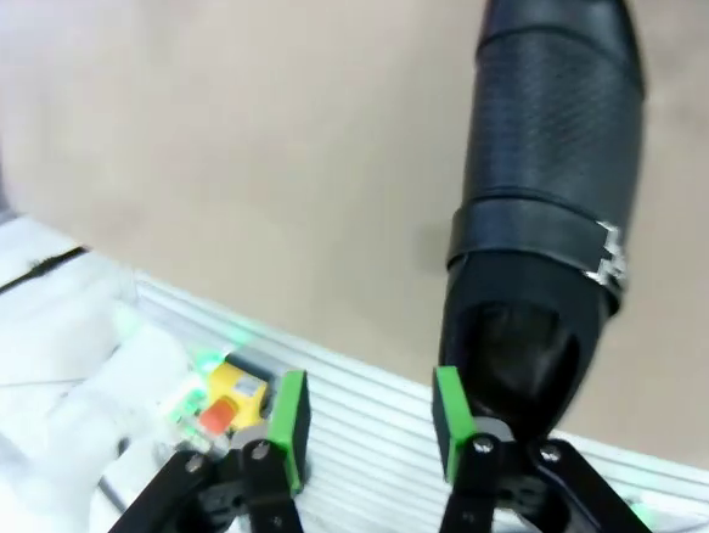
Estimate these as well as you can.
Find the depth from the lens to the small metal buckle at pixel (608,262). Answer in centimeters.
About 15.0 cm.
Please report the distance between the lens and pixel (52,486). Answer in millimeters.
About 409 mm.
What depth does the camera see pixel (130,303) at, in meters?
About 0.651 m.
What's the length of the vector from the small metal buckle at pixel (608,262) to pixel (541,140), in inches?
About 2.1 in.
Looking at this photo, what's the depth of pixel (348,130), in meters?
About 0.254 m.
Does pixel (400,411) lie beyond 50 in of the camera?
No.
